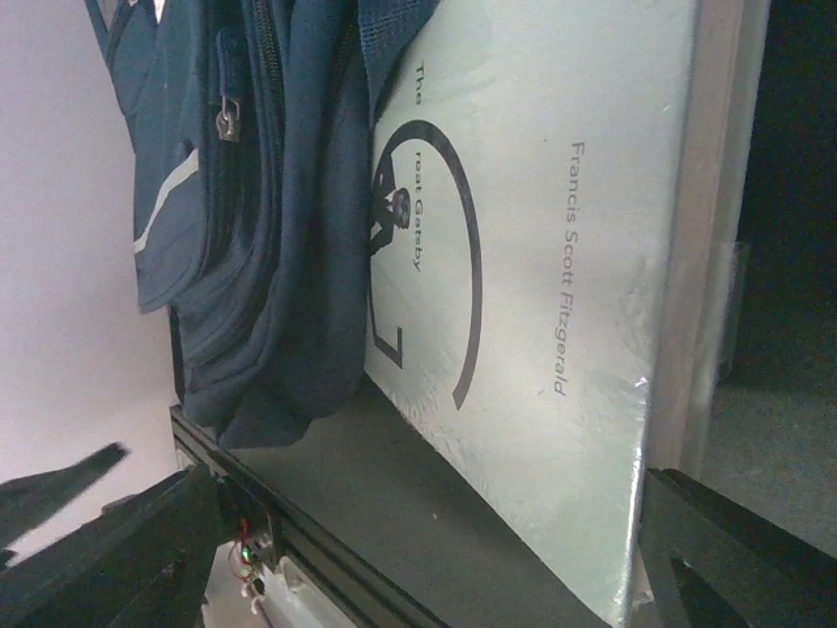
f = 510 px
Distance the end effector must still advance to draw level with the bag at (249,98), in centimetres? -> ~13.4 cm
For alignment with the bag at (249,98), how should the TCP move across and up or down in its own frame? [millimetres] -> left by 67 mm, up by 61 mm
